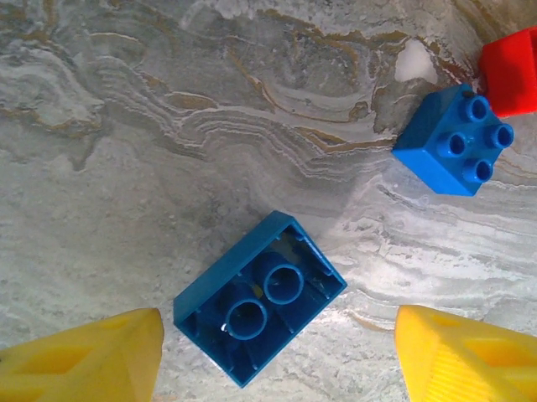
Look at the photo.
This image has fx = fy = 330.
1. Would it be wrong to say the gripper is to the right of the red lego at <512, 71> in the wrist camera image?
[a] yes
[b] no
a
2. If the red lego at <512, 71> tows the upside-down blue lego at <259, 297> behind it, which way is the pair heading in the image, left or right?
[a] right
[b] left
a
